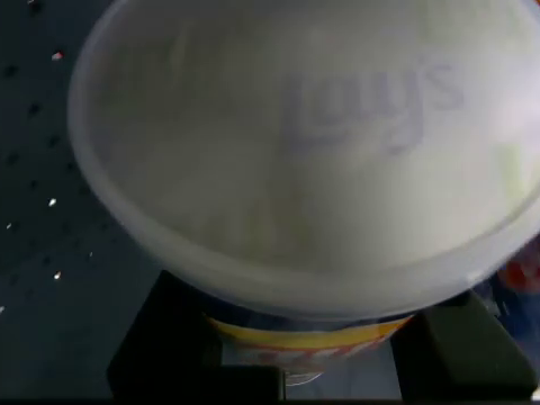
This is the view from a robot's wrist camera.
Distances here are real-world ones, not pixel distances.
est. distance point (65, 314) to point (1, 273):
57mm
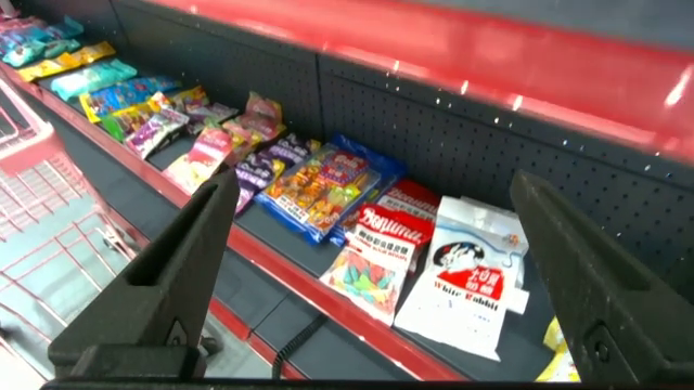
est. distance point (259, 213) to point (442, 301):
351mm
